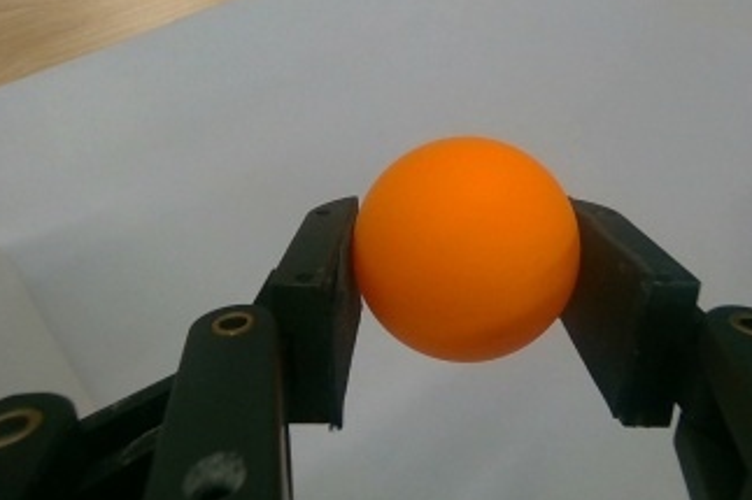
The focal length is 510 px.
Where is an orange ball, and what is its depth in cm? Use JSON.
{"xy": [466, 226], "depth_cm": 8.2}
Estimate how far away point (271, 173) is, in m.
0.260
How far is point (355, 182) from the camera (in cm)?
26.5
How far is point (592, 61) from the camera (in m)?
0.332
